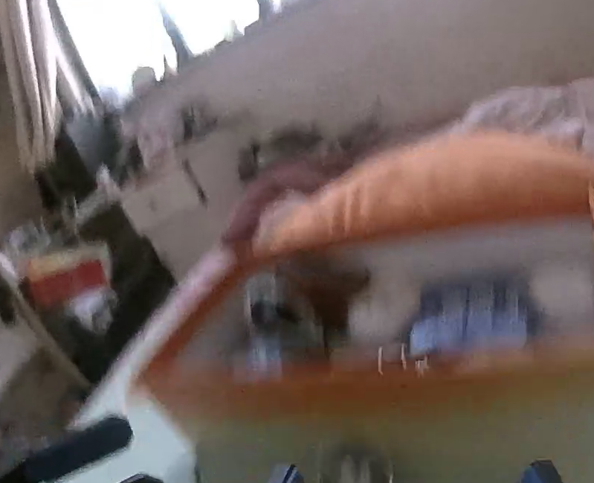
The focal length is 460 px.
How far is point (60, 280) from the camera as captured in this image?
1643mm

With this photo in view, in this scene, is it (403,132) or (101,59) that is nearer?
(403,132)

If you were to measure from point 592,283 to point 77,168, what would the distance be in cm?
215.4

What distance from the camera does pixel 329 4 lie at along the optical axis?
1411mm

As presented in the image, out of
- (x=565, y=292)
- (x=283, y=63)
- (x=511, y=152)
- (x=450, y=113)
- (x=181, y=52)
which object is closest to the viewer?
(x=565, y=292)

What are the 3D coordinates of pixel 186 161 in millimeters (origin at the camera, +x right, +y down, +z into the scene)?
(-374, -274, 1493)

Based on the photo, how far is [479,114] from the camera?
89.2 centimetres

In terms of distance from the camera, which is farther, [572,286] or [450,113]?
[450,113]

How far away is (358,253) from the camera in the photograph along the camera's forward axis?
0.282 m

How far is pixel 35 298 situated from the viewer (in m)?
1.669

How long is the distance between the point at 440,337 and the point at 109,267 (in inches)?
69.13

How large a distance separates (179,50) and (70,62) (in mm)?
699

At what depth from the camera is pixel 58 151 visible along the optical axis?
1.972 m

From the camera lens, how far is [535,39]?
115.1cm

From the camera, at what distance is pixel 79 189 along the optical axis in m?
2.007

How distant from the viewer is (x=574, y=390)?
118 millimetres

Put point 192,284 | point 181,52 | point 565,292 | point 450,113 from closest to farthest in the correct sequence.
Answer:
point 565,292, point 192,284, point 450,113, point 181,52

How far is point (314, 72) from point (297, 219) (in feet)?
4.002

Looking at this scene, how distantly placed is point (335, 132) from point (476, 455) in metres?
1.543

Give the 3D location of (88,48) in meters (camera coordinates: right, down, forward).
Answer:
(-1.101, -1.028, 2.034)

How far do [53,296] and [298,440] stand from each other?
5.801 ft

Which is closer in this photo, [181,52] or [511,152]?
[511,152]

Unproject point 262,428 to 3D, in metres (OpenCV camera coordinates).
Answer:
(-0.019, 0.087, 0.206)
